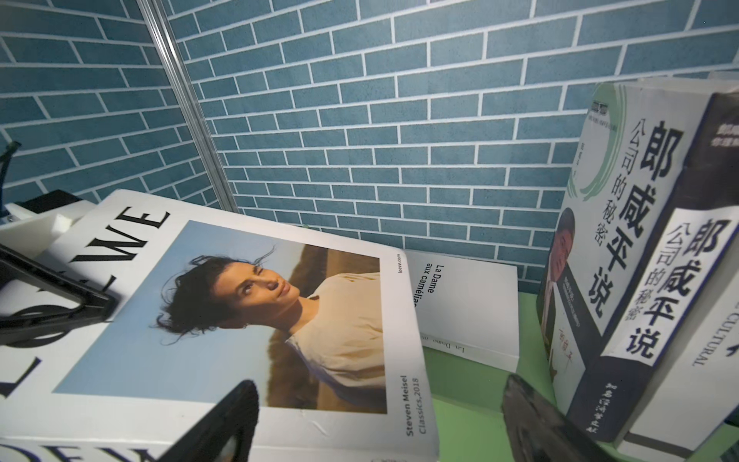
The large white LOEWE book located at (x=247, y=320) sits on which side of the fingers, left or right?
Left
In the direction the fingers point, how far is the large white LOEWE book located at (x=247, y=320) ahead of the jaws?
Approx. 7.5 cm
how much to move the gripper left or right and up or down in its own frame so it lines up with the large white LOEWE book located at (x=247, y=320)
8.5 cm to the left and 3.6 cm down
